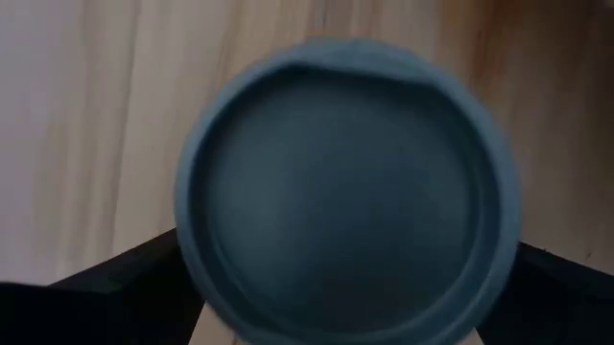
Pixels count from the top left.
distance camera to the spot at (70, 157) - 0.13 metres
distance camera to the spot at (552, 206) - 0.10 metres
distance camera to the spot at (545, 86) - 0.10 metres
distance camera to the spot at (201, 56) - 0.12 metres
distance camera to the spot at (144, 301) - 0.06 metres
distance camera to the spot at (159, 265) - 0.07 metres
